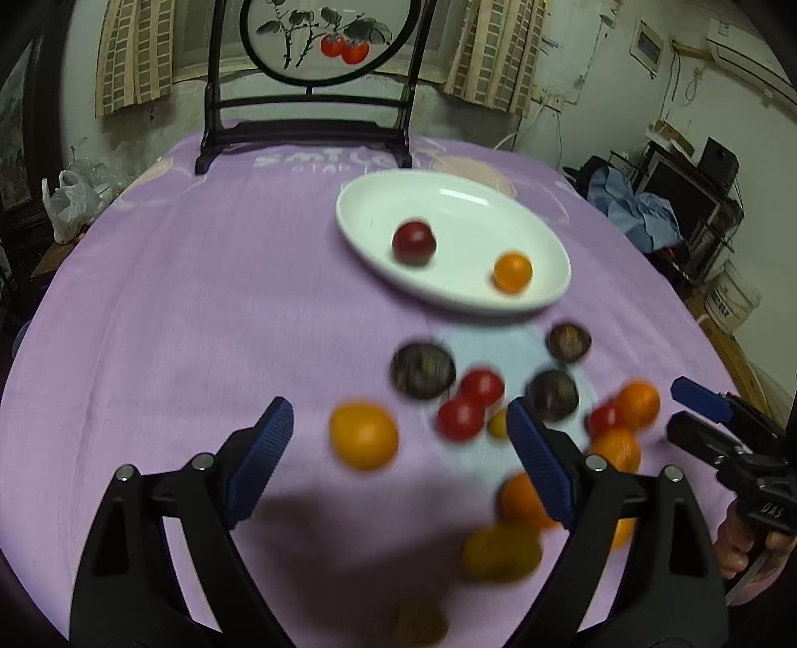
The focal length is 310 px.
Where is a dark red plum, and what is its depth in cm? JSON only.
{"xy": [414, 243], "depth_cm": 24.5}
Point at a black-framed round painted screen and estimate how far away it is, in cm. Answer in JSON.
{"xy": [319, 75], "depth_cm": 35.9}
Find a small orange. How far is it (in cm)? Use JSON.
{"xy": [512, 272], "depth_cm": 25.0}
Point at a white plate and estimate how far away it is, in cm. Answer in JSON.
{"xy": [548, 235], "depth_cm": 32.6}
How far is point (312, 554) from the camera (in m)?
0.11
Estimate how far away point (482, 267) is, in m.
0.29
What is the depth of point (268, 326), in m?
0.20
